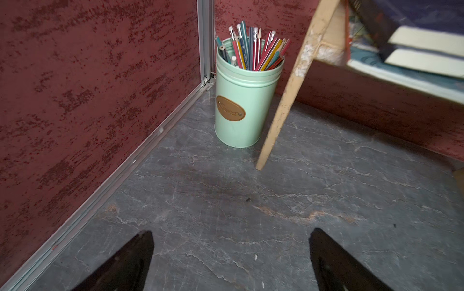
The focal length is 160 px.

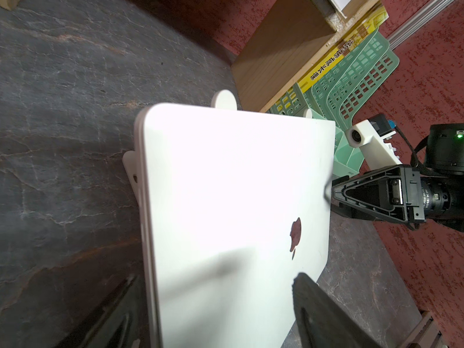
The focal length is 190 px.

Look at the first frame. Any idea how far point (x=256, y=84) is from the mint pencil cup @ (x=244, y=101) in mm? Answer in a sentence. In the real scene, point (x=256, y=84) and the mint pencil cup @ (x=244, y=101) are separated by 31 millimetres, point to point.
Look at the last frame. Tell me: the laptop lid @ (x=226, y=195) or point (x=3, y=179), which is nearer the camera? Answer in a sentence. Depth-wise, of the laptop lid @ (x=226, y=195) and point (x=3, y=179), the nearer is the laptop lid @ (x=226, y=195).
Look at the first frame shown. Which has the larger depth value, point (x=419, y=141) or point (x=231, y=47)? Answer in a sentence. For point (x=419, y=141) versus point (x=231, y=47), the deeper object is point (x=419, y=141).
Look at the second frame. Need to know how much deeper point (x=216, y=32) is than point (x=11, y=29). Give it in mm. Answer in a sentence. Relative to point (x=11, y=29), point (x=216, y=32) is further back by 362 millimetres.
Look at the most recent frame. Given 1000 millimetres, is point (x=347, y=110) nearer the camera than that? Yes.
